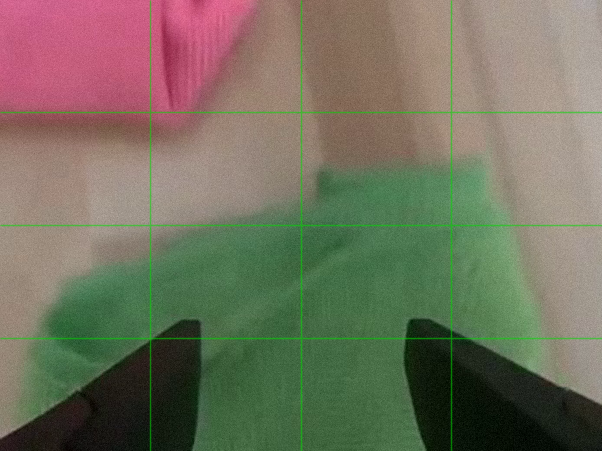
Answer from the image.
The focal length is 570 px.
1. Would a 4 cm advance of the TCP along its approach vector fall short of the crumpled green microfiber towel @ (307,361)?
no
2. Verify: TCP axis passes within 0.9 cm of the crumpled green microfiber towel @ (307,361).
no
